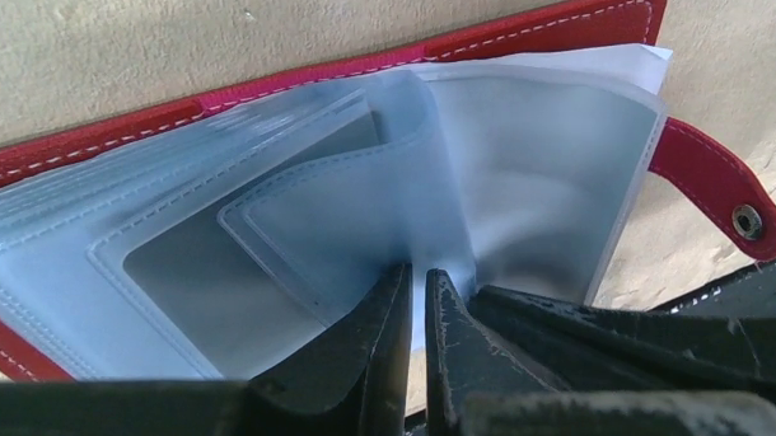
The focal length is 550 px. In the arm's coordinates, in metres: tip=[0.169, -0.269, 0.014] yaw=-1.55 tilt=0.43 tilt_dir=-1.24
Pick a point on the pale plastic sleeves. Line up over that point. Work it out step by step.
Pale plastic sleeves: at (512, 170)
Spot straight below the gripper: (418, 277)
Error right in the image ~ 0.026 m
Error up in the image ~ 0.028 m
Image right, in the arm's axes = (cos(yaw), sin(yaw)) = (cos(-1.55), sin(-1.55)) = (0.021, -1.000)
Image up, in the arm's axes = (-sin(yaw), cos(yaw)) = (1.000, 0.021)
Move = error right * image right + error up * image up = 0.026 * (0.021, -1.000) + 0.028 * (1.000, 0.021) = (0.029, -0.025) m
New position = tip + move = (0.169, -0.269) + (0.029, -0.025) = (0.198, -0.294) m
Distance to move = sqrt(0.029**2 + (-0.025)**2) = 0.038 m
Already lined up (within 0.02 m)? 0.038 >= 0.02, so no
